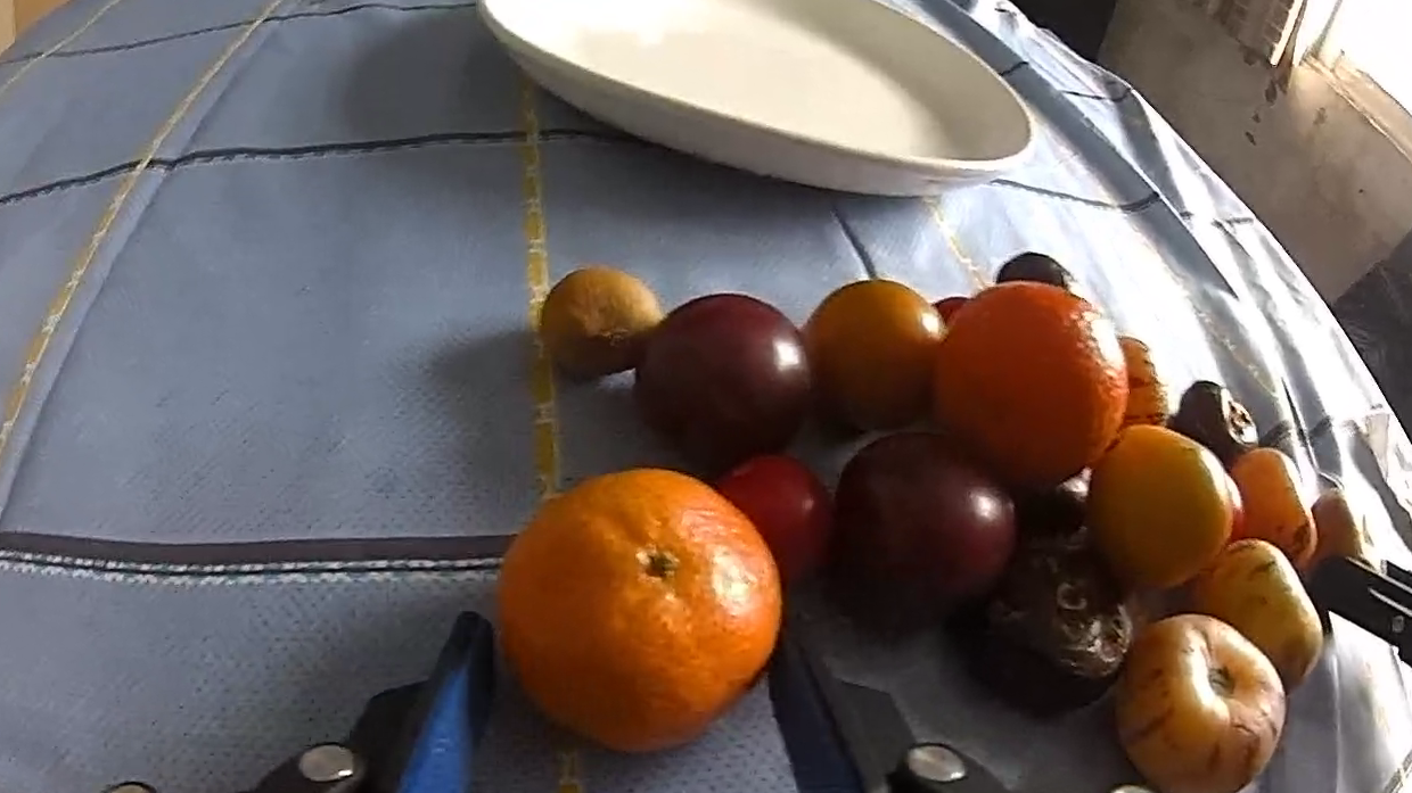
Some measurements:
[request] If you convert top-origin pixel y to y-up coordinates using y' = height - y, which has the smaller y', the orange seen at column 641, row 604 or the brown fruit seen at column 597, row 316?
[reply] The orange.
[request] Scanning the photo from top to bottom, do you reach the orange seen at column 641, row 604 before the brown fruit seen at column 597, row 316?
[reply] No.
